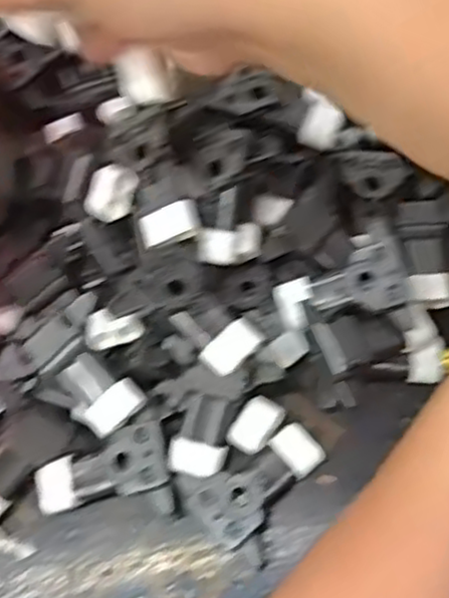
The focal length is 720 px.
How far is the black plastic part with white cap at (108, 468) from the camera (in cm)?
36.1
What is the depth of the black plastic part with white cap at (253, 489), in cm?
36.3
